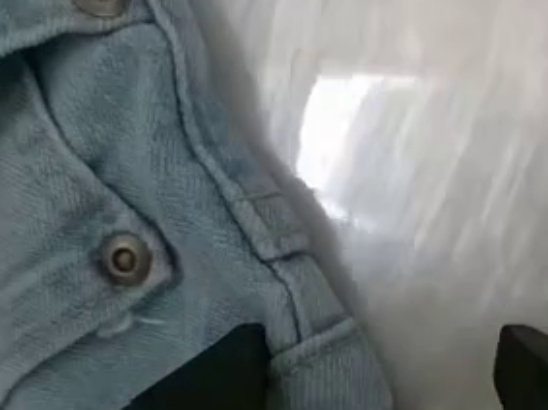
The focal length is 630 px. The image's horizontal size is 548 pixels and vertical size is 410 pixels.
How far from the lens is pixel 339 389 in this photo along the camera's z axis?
0.348 feet

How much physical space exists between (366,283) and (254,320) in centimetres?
2.3

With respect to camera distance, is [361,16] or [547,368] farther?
[361,16]

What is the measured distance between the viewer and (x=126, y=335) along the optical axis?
11.6 centimetres

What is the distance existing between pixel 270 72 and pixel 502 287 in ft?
0.191

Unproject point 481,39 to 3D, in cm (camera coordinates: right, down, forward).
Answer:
(3.5, -2.8, 10.6)

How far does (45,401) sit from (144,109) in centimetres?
5.7

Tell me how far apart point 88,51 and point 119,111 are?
0.012 m

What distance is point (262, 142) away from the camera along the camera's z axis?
12.3cm

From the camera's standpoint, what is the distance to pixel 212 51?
0.404ft

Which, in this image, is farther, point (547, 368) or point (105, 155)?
point (105, 155)

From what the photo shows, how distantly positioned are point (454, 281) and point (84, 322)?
68 millimetres

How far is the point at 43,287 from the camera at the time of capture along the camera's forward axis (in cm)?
11.7

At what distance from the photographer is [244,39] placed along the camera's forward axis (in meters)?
0.118

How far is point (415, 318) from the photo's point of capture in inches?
4.50

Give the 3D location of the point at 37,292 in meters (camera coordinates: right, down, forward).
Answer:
(-0.043, 0.016, 0.118)

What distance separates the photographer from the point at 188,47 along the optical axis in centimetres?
11.6

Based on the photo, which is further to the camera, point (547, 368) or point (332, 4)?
point (332, 4)

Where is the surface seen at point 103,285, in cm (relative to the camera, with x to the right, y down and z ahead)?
(-3.0, 1.5, 11.5)

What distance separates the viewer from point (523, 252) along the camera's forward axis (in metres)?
0.108
